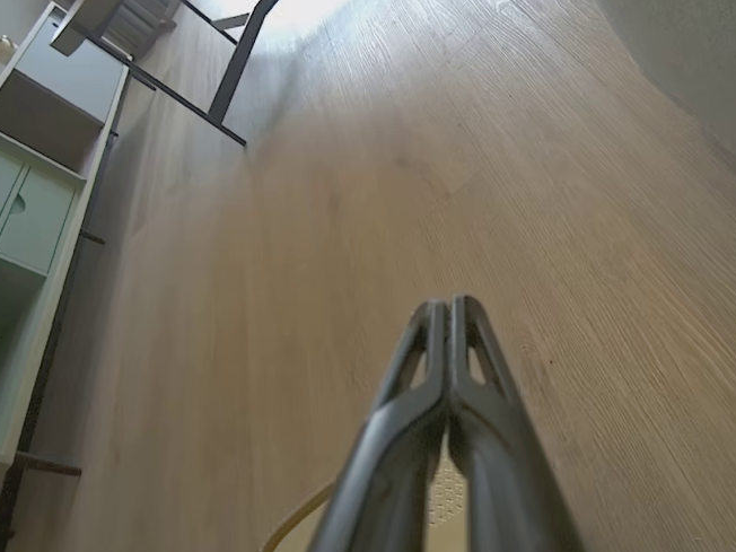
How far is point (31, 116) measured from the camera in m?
2.030

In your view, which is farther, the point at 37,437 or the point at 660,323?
the point at 37,437

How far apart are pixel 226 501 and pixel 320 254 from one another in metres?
0.408

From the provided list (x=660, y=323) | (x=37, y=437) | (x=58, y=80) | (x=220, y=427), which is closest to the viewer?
(x=660, y=323)

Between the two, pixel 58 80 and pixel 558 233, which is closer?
pixel 558 233

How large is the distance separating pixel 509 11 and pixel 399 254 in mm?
456

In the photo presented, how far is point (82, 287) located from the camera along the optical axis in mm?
2022

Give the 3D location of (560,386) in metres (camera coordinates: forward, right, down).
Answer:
(0.557, 0.195, 0.112)

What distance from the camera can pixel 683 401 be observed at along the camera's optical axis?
1.516ft

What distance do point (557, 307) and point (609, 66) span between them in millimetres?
337

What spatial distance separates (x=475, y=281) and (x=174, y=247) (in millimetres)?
1066

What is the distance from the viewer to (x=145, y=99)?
269.4 cm

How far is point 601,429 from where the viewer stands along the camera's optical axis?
0.509m

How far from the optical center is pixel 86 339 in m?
1.746

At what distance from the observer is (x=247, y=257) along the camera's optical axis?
1.203 m

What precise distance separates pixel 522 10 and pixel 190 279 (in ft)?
3.116

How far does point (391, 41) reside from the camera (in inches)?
45.42

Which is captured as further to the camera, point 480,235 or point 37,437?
point 37,437

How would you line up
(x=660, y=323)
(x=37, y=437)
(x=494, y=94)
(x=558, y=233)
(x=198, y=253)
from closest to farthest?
(x=660, y=323)
(x=558, y=233)
(x=494, y=94)
(x=198, y=253)
(x=37, y=437)

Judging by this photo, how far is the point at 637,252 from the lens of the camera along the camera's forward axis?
1.794ft

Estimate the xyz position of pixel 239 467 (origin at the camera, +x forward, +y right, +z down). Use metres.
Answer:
(0.916, -0.190, 0.291)

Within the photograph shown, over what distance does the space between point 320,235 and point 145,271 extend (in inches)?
31.22

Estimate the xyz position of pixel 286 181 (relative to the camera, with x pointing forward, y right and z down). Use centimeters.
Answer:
(122.8, -17.3, -20.6)
